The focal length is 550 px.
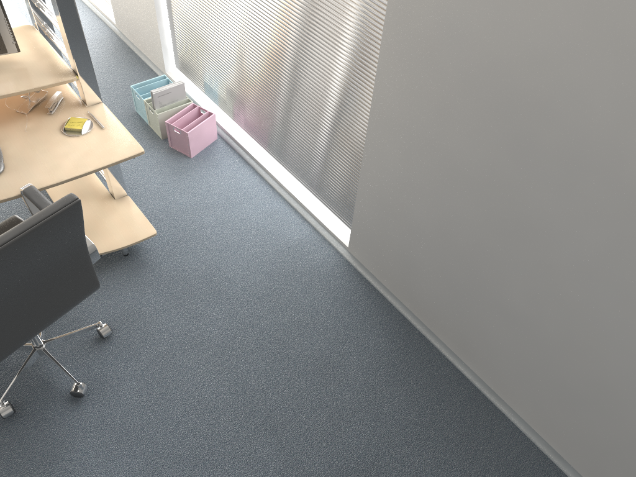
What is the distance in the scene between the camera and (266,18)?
8.91ft

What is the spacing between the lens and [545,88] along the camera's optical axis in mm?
1597

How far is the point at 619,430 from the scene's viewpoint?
1.96 m

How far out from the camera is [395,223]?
249cm

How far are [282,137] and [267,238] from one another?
1.92 ft

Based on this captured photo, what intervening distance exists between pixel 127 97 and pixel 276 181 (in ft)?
4.34

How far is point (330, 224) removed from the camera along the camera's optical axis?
120 inches

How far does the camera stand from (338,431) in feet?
7.63

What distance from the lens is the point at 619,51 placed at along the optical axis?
1386 mm

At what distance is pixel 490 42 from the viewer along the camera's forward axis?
1675 millimetres

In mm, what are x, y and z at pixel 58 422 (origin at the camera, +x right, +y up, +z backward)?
(-1073, -762, -2278)

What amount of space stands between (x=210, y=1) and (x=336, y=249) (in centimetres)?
156

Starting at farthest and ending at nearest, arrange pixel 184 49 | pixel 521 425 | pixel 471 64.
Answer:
pixel 184 49 > pixel 521 425 > pixel 471 64

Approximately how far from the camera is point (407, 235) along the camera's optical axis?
246 cm

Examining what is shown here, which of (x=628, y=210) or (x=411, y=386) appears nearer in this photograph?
(x=628, y=210)

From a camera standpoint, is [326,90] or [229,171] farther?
[229,171]

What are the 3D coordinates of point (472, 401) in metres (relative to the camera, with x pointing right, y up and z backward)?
(0.69, -0.73, -2.45)

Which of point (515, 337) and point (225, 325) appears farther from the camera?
point (225, 325)

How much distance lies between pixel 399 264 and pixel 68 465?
163 centimetres

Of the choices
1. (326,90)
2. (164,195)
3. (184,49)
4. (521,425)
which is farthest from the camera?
(184,49)

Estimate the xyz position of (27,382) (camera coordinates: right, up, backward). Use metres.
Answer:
(-1.26, -0.62, -2.38)

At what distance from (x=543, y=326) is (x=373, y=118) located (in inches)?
41.3

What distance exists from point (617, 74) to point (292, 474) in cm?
180
